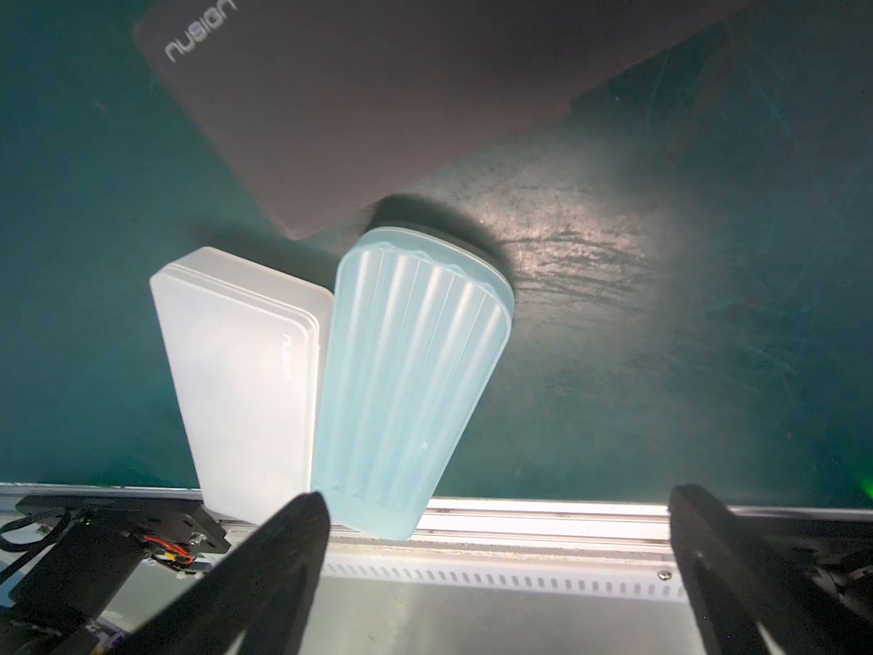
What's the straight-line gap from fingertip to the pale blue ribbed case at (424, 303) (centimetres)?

8.2 cm

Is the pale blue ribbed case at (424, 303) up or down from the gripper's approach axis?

up

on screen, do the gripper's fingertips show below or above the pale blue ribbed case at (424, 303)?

below

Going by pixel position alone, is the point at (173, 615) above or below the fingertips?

below

